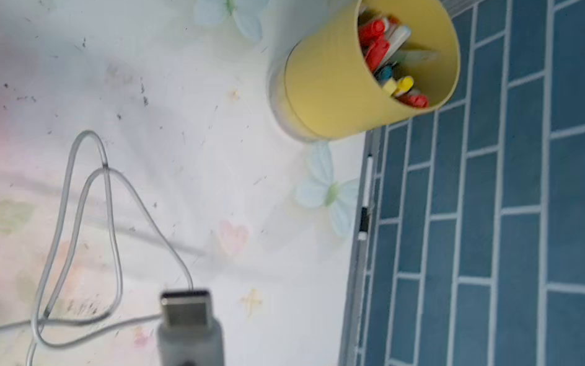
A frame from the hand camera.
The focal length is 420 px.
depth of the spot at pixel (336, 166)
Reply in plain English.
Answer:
Measured from the camera, the spot at pixel (336, 166) is 0.552 m away.
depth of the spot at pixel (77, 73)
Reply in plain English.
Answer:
Measured from the camera, the spot at pixel (77, 73) is 0.383 m away.
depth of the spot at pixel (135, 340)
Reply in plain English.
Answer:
Measured from the camera, the spot at pixel (135, 340) is 0.385 m away.
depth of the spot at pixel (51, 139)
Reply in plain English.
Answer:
Measured from the camera, the spot at pixel (51, 139) is 0.361 m away.
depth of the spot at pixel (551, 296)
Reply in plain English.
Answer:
Measured from the camera, the spot at pixel (551, 296) is 0.419 m away.
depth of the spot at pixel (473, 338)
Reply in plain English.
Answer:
Measured from the camera, the spot at pixel (473, 338) is 0.459 m away.
